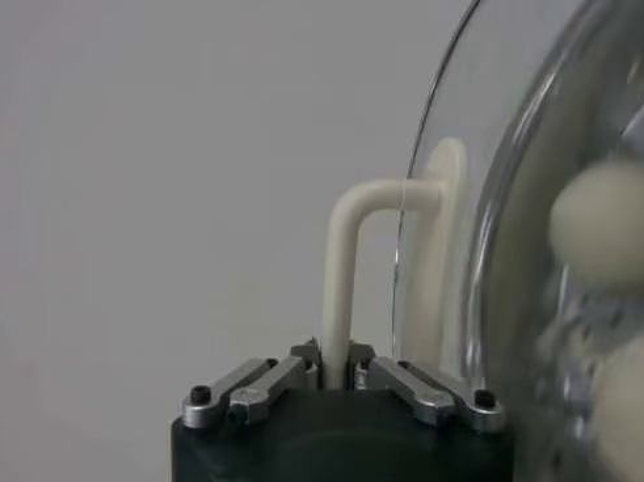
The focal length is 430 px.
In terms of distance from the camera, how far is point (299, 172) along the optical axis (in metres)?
0.511

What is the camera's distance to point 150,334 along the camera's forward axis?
1.752 ft

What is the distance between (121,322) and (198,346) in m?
0.101

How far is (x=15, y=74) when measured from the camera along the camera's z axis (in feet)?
1.626

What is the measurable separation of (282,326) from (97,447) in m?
0.292

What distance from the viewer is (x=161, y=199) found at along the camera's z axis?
0.515 meters

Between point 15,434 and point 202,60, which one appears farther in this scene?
point 15,434

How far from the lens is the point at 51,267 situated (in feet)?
1.721

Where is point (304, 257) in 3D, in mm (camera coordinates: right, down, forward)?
(-21, 20, 525)

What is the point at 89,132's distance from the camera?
1.659 feet

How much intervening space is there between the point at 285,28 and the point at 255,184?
178 mm

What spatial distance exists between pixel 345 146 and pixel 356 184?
46 mm

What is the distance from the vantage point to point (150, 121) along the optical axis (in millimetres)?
504

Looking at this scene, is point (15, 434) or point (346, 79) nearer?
point (346, 79)

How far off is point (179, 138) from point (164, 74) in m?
0.074

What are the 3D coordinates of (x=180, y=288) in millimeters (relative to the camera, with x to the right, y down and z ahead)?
(-175, 59, 528)

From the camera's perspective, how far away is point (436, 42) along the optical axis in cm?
49.5

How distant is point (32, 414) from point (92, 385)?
0.089 metres

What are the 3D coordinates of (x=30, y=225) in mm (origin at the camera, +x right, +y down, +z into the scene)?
(-356, -18, 518)

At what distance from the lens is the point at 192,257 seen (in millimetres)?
524
